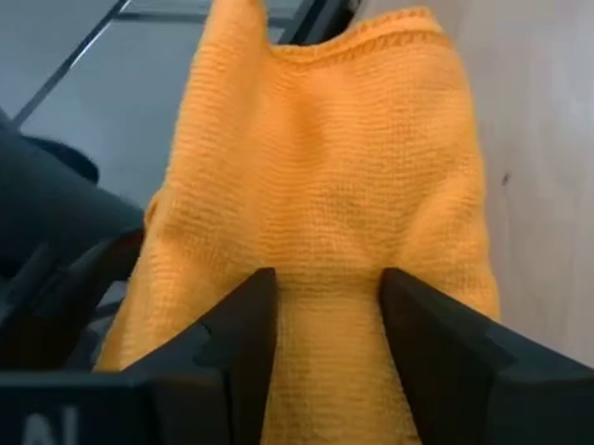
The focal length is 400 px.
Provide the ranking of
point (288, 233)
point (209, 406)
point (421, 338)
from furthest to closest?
1. point (288, 233)
2. point (421, 338)
3. point (209, 406)

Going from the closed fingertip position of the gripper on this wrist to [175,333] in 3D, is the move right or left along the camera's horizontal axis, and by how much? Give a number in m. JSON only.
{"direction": "left", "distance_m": 0.038}

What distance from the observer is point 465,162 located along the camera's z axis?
10.1 centimetres

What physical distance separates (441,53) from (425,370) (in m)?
0.084

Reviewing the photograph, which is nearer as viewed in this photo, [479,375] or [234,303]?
[479,375]

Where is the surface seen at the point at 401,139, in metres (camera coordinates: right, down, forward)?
(0.027, -0.022, 0.104)

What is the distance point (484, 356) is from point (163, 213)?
0.072m

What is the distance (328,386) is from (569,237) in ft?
0.218

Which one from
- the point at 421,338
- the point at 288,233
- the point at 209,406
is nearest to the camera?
the point at 209,406

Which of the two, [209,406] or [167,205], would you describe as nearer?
[209,406]

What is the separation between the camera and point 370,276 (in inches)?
3.89

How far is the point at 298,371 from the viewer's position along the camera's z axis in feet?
0.300

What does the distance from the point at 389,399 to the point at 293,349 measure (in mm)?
24

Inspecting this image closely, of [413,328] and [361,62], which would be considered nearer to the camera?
[413,328]

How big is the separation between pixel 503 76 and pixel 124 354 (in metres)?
0.133

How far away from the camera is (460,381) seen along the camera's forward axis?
2.63 inches

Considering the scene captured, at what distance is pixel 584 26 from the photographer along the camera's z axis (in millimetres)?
127

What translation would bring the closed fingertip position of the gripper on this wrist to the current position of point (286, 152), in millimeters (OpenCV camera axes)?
(-14, -38, 2)

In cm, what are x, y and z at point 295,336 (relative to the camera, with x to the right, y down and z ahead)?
(0.0, 2.7, 9.5)

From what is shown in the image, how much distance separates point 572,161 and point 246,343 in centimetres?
9.7

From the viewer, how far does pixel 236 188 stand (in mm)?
100

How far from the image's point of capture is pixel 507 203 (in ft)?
0.336

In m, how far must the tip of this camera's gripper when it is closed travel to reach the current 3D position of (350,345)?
0.019

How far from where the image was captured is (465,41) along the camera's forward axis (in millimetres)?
135

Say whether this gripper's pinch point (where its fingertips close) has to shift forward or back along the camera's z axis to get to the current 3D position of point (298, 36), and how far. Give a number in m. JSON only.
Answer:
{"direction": "forward", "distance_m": 0.047}

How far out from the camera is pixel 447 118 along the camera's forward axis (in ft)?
0.345

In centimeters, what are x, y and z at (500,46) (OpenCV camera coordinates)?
(6.7, -5.8, 13.1)
